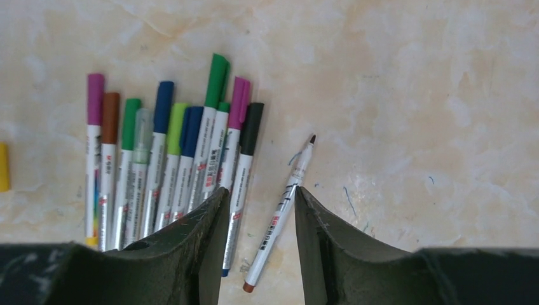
sideways offset of the magenta cap located at (96, 77) from fingertips: Left by 136 mm.
the pen located at (250, 133) side relative to gripper (left/right): Left.
gripper advance to level with the black cap located at (255, 109): 85 mm.
TCP lateral offset to the yellow cap located at (4, 164): Left by 222 mm.
